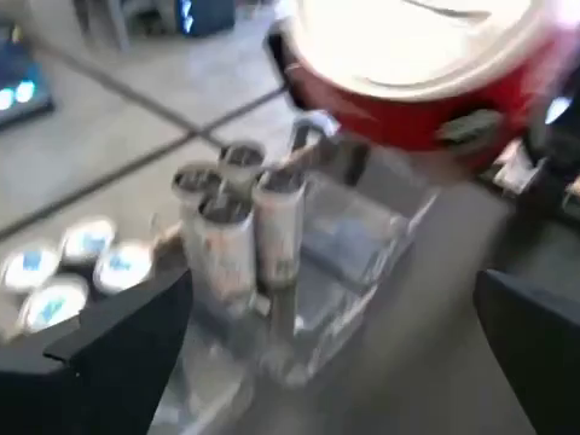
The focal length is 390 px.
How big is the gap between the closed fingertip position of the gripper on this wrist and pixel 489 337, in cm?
4.2

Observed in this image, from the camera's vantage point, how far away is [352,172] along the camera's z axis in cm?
74.4

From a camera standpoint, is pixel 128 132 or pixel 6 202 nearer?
pixel 6 202

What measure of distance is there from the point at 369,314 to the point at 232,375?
191 mm

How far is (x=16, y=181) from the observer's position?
6.359 ft

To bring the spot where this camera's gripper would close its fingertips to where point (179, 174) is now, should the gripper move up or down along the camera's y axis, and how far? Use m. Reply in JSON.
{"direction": "up", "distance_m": 0.069}

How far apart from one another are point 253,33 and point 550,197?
338.9cm

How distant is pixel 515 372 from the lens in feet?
0.290

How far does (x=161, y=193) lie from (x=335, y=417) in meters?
1.658

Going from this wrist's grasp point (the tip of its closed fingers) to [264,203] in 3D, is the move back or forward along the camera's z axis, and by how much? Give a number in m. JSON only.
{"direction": "forward", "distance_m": 0.322}

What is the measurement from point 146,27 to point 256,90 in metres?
1.526

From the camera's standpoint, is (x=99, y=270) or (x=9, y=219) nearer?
(x=99, y=270)

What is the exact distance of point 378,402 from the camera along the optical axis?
1.412 feet

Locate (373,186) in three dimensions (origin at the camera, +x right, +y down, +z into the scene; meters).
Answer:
(0.153, -0.056, 0.711)

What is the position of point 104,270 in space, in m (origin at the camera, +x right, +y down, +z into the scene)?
(-0.176, 0.050, 0.373)

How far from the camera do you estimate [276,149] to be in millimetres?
2207

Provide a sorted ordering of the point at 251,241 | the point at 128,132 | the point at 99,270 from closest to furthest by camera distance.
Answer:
1. the point at 99,270
2. the point at 251,241
3. the point at 128,132

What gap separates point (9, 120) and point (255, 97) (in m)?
1.480

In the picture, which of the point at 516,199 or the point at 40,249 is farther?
the point at 516,199

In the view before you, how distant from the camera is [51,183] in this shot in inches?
76.26

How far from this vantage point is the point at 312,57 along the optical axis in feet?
0.677

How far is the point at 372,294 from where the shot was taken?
0.540 m

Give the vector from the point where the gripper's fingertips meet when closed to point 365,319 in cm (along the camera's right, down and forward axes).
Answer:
(8.7, 11.3, 40.1)

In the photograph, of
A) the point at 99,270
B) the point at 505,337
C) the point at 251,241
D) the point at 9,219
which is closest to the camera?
the point at 505,337

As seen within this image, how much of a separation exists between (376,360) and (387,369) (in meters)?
0.016

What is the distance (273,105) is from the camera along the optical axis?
2567 millimetres

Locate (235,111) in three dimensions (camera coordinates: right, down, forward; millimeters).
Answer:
(-347, -669, 2496)
